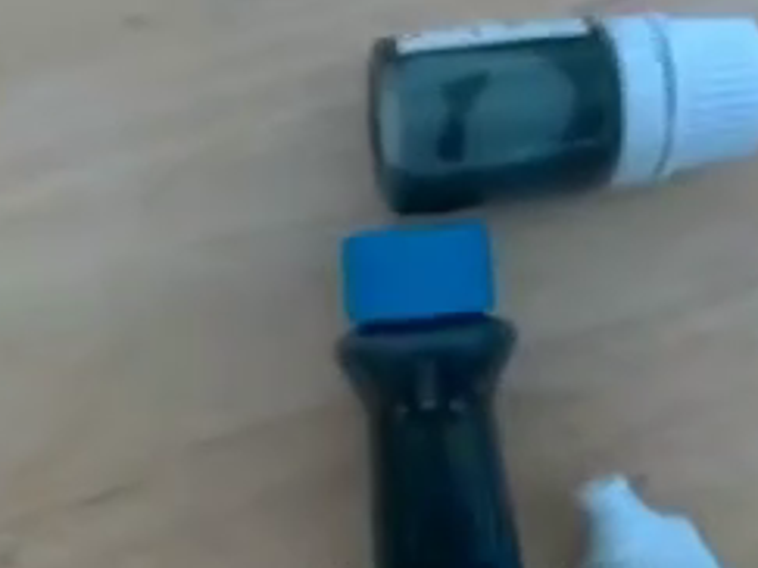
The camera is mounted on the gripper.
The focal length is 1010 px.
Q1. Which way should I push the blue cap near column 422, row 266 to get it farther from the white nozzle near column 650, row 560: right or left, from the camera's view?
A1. Left.

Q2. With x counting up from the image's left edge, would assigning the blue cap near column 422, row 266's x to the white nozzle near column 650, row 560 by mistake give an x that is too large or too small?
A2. Too small.

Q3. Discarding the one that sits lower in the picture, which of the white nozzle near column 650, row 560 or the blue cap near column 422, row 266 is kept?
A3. The blue cap.

